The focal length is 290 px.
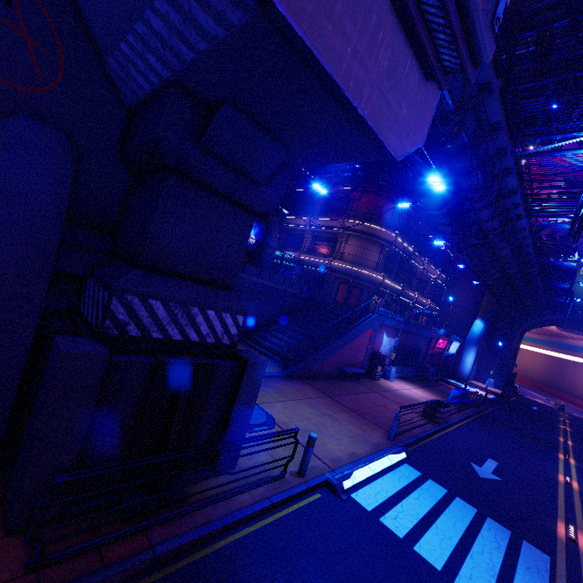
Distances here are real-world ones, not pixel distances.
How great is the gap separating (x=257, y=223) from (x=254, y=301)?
9.69 meters

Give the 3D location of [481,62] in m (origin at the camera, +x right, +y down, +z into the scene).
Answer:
(2.97, -3.58, 4.55)

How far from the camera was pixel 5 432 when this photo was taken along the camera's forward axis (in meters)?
5.34

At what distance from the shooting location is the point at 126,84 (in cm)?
581

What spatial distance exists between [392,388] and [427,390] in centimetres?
532

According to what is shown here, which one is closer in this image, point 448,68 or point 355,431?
point 448,68

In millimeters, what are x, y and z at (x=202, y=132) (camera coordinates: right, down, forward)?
(-1616, -2893, 5305)

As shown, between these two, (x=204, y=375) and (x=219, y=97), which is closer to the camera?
(x=219, y=97)

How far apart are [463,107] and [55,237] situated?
37.4 feet

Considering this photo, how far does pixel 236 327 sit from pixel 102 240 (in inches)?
139

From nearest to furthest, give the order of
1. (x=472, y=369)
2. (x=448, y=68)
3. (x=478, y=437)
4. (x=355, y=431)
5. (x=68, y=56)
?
(x=448, y=68) → (x=68, y=56) → (x=355, y=431) → (x=478, y=437) → (x=472, y=369)

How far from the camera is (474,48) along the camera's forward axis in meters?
4.38

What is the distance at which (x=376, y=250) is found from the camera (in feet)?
102

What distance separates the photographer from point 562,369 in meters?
56.4

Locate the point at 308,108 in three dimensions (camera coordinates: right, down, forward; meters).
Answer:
(0.26, -2.82, 4.50)

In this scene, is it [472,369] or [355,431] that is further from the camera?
[472,369]

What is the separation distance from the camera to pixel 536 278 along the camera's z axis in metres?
26.5

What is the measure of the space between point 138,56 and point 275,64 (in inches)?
116

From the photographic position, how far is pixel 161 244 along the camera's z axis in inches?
217

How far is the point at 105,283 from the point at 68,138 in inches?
129

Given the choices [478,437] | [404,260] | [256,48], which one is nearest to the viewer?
[256,48]

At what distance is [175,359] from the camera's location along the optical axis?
5.45 meters

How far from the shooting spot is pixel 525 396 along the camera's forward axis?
42219 millimetres
